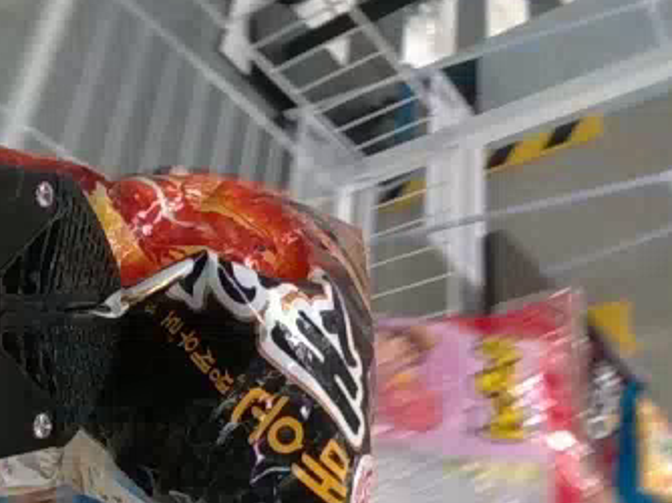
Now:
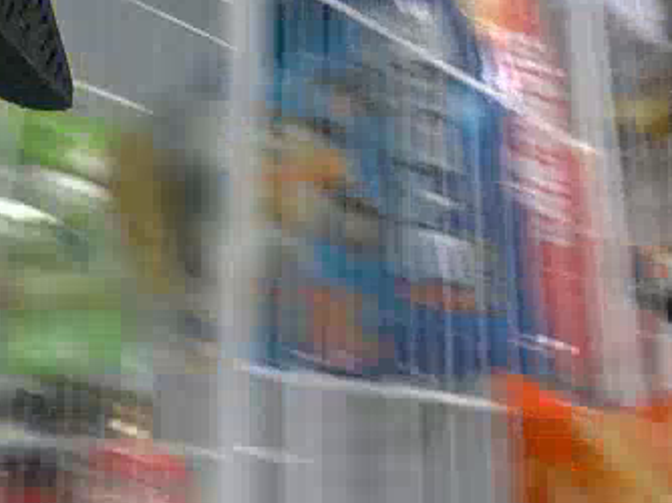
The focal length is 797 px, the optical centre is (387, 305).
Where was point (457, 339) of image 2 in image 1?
out of view
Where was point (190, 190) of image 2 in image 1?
out of view
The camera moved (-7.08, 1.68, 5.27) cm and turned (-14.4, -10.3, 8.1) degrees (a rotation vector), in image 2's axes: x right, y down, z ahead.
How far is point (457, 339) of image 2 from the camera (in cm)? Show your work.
Same point in image 1: out of view, so can't triangulate
Depth by eye ≈ 42.4 cm
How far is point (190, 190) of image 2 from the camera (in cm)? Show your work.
Same point in image 1: out of view, so can't triangulate
Depth by eye ≈ 48.1 cm
